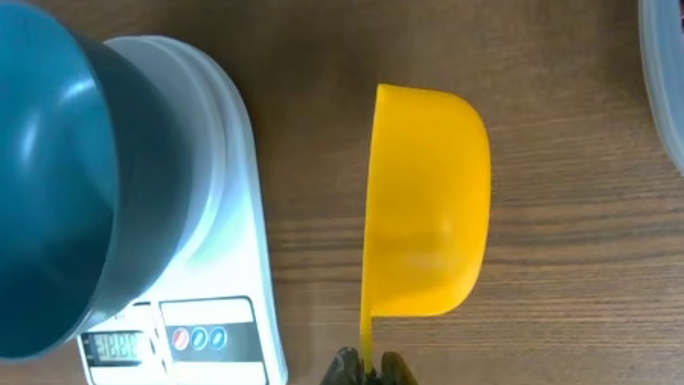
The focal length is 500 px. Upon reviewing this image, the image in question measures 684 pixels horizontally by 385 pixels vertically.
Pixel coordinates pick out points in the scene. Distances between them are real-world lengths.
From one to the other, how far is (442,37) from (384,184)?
0.567 ft

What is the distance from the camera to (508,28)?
0.241m

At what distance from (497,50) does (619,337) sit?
0.489 ft

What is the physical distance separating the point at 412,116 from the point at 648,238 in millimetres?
165

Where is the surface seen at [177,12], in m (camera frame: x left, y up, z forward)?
(0.107, 0.118, 0.332)

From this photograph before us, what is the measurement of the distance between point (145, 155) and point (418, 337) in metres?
0.162

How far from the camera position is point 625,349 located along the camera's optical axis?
218 mm

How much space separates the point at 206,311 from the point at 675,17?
0.266m

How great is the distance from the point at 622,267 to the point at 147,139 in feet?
0.733

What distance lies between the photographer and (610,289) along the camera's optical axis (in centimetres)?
22.1

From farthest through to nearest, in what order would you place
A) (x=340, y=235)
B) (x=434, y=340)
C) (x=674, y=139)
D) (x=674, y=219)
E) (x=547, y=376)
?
(x=340, y=235) > (x=434, y=340) > (x=547, y=376) > (x=674, y=219) > (x=674, y=139)

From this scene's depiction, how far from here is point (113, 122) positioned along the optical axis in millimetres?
207

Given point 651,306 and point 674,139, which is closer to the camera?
point 674,139

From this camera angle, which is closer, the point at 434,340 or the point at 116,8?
the point at 434,340

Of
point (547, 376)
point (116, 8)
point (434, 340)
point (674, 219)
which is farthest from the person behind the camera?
point (116, 8)

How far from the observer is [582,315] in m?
0.226

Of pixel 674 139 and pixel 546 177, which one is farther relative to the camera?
pixel 546 177

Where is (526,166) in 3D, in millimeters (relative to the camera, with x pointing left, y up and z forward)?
(-91, 13, 237)

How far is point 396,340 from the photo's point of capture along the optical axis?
10.47 inches

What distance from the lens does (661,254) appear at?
0.694ft

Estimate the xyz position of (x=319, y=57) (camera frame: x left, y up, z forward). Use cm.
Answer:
(1.3, 7.8, 28.6)

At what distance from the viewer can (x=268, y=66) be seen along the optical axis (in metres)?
0.301

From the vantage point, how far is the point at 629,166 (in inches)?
8.56
